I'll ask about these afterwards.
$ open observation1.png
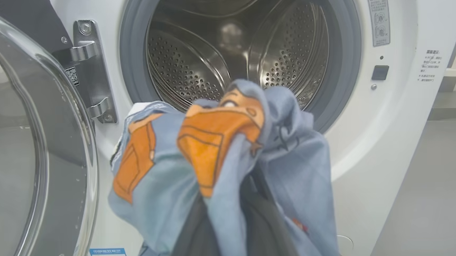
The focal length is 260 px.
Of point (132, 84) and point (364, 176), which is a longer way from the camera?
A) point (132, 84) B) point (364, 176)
B
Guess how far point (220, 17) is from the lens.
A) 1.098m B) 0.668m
B
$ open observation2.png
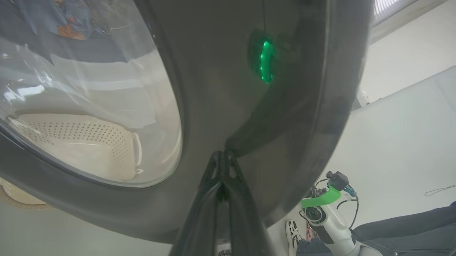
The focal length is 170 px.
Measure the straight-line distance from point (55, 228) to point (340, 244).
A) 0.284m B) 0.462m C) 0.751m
C
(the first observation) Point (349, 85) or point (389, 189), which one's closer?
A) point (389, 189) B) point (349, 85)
B
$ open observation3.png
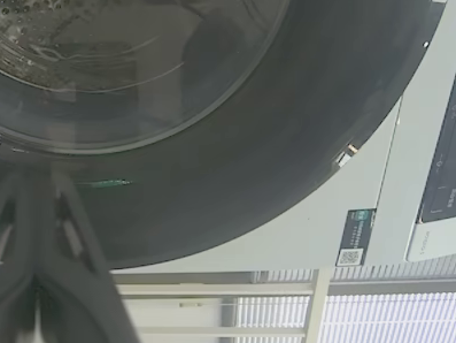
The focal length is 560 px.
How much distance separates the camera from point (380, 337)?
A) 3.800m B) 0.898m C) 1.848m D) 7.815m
B
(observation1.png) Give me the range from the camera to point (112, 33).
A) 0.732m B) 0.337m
B
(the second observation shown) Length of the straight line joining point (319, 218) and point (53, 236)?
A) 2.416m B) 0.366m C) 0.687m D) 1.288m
C
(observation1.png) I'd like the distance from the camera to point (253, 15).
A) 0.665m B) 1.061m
A
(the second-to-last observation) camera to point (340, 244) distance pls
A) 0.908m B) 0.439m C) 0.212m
B
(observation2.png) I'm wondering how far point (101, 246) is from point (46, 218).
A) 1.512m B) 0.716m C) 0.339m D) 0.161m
D
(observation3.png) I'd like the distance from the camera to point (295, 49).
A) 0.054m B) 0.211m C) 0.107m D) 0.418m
D
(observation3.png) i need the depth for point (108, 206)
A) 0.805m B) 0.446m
B
